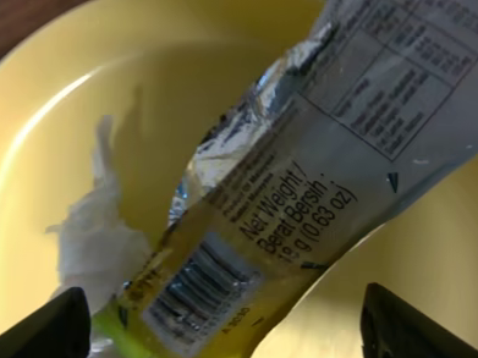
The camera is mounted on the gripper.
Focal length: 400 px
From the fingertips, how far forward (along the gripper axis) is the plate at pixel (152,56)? The axial distance from the jaws to the plate at pixel (152,56) is 5.9cm.
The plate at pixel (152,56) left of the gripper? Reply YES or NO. YES
